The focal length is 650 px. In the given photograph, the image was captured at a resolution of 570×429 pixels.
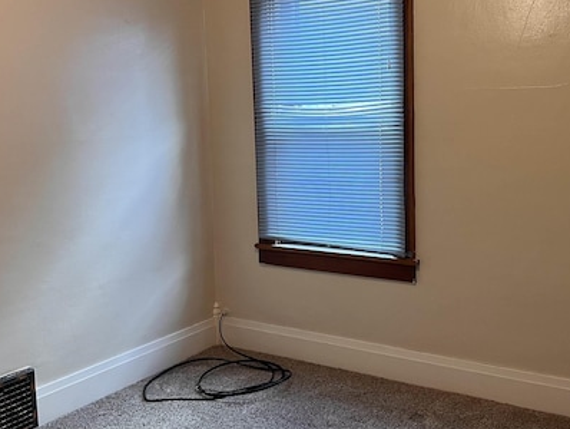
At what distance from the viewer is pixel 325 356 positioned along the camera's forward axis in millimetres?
3440

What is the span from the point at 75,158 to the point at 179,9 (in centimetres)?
103

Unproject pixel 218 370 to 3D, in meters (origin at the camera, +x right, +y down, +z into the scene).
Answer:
(-0.34, 0.81, 3.47)

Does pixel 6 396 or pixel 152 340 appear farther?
pixel 152 340

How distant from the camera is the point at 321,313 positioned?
344 cm

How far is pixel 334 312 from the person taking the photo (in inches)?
133

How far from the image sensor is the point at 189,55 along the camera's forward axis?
3.55m

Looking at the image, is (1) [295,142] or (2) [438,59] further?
(1) [295,142]

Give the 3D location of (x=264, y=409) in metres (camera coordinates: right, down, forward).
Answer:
(-0.09, 0.87, 2.98)

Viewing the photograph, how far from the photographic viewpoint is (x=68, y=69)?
2952 mm

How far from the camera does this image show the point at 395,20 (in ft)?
9.64

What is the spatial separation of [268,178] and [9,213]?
4.24ft

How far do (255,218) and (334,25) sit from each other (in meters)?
1.14

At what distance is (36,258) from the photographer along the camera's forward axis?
2.91 metres

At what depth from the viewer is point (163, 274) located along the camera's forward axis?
11.5ft

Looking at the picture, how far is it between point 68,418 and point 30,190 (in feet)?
3.37

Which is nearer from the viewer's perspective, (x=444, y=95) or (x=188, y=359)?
(x=444, y=95)

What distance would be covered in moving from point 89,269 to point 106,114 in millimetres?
733

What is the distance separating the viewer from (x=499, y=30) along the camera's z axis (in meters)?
2.68

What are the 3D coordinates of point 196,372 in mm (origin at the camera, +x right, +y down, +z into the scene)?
(-452, 816, 3463)

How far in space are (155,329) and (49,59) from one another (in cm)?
145
